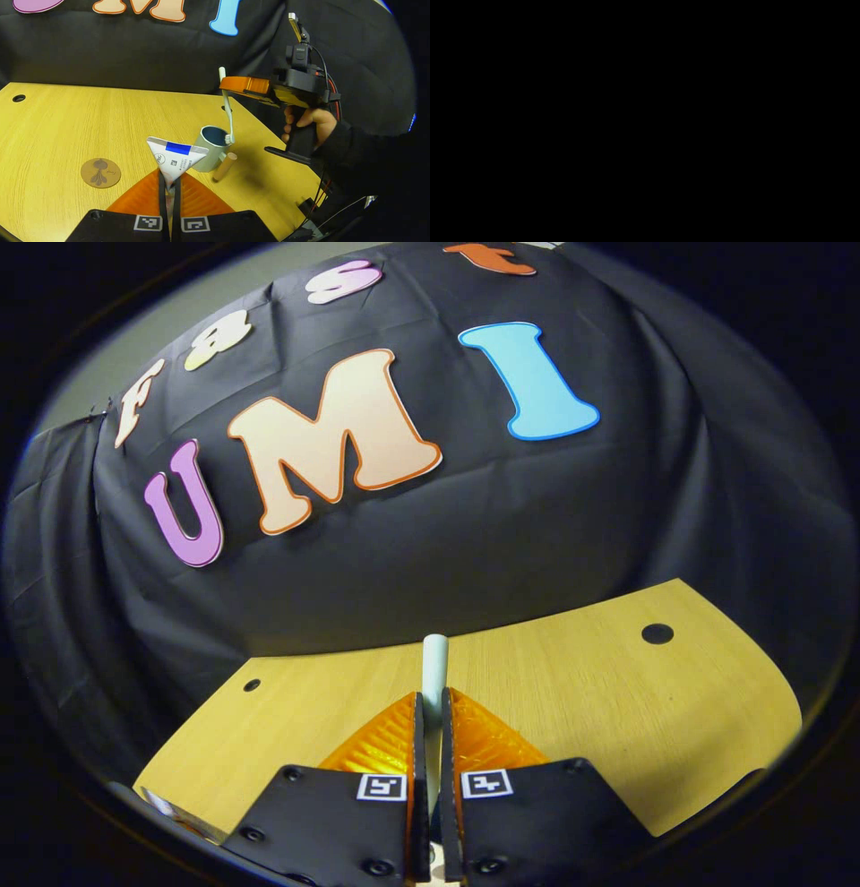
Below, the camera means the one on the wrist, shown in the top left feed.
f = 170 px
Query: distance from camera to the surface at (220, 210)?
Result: around 9.2 centimeters
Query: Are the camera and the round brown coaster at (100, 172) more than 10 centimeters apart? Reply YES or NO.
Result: YES
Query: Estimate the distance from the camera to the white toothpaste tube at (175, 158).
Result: around 13.1 centimeters
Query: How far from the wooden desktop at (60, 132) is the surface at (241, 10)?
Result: around 85.6 centimeters
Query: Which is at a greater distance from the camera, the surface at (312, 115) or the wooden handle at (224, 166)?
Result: the wooden handle at (224, 166)
